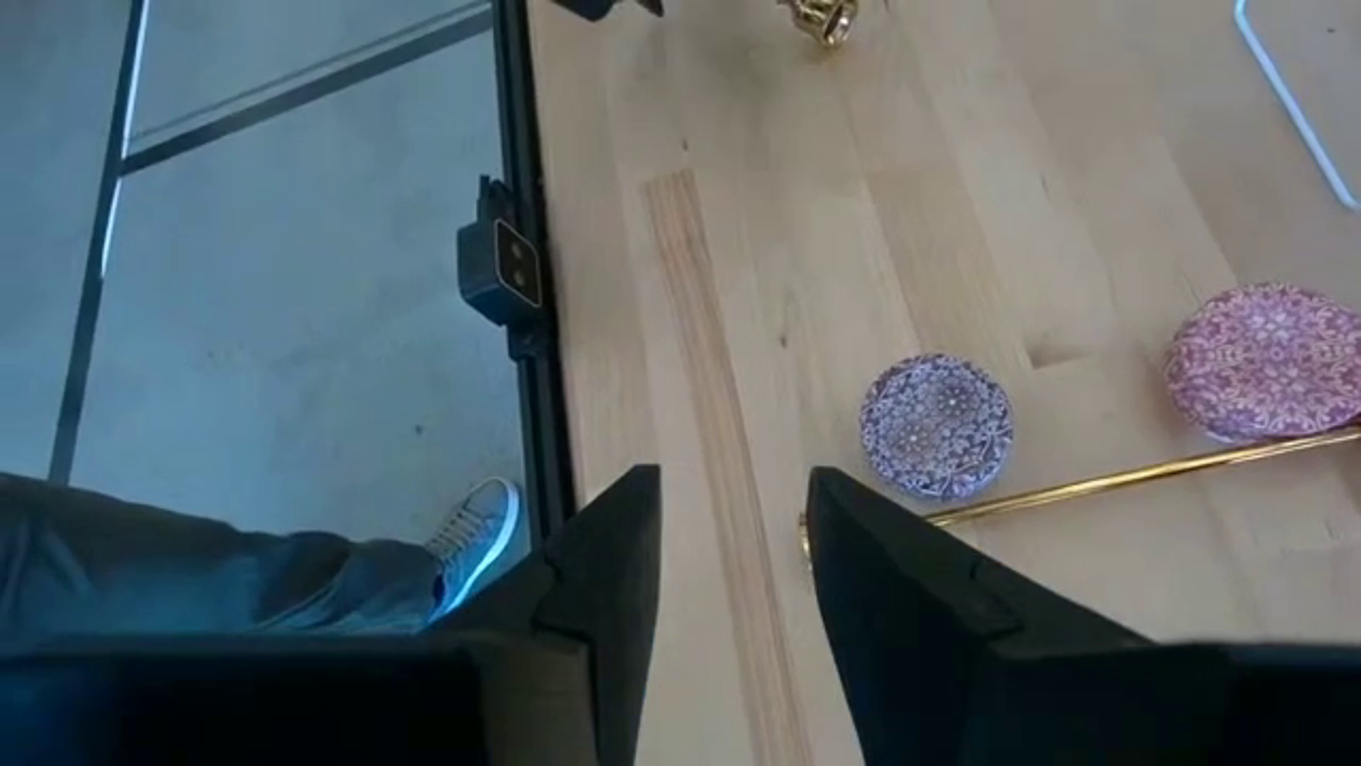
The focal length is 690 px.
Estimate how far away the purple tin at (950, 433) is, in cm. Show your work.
Actual size ≈ 6.2 cm
Opposite edges: (868, 393), (1005, 461)
Size in pixels = √((1005 - 868)² + (461 - 393)²) = 153 px
Depth = focal length · actual size / size in pixels = 690 · 6.2 / 153 = 28.0 cm
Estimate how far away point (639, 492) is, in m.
0.093
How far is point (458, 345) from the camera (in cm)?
141.4
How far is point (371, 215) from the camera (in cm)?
160.6
